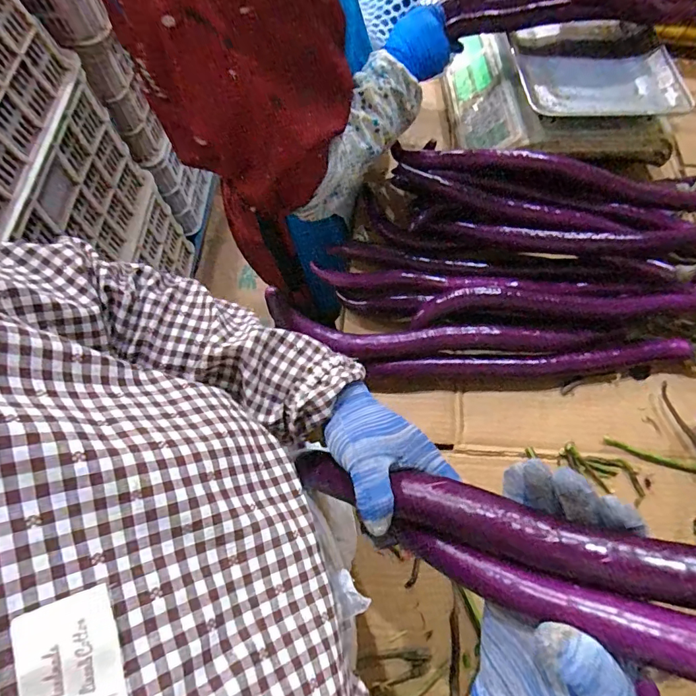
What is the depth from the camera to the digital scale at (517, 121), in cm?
69.0
